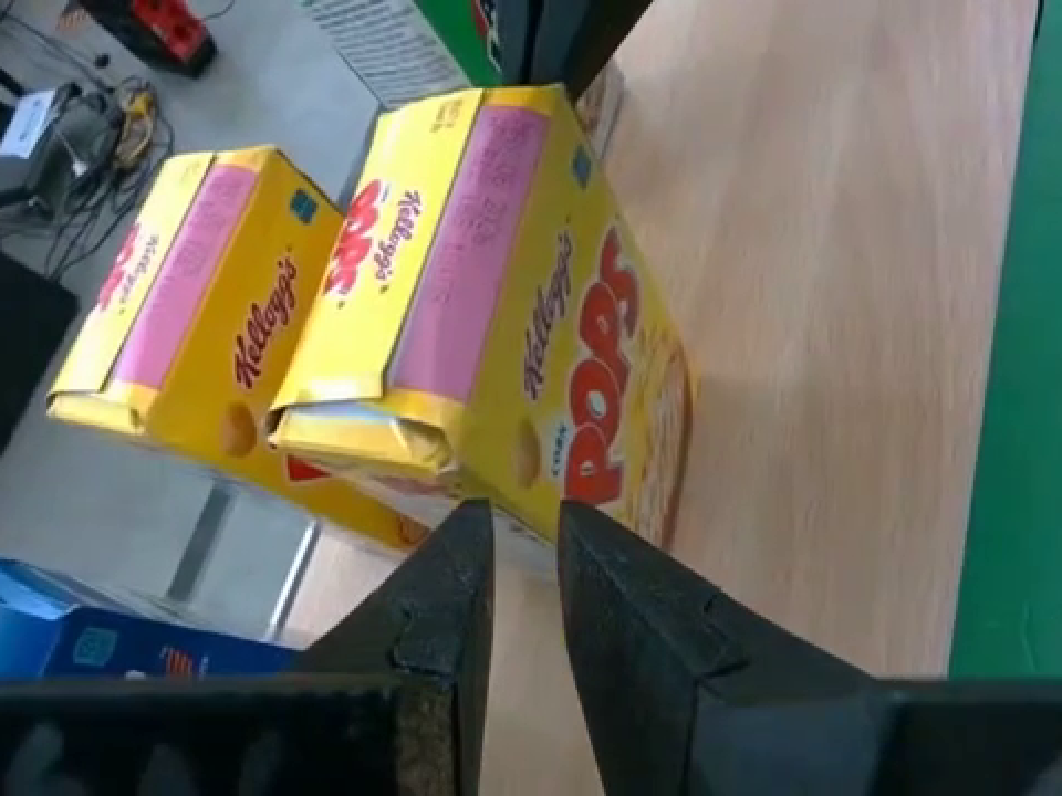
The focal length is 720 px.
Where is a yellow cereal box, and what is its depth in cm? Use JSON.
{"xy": [184, 343], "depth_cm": 14.9}
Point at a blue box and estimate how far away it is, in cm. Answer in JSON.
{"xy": [34, 626], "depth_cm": 13.3}
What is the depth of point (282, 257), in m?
0.169
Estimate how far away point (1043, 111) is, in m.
0.245
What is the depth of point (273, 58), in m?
2.350
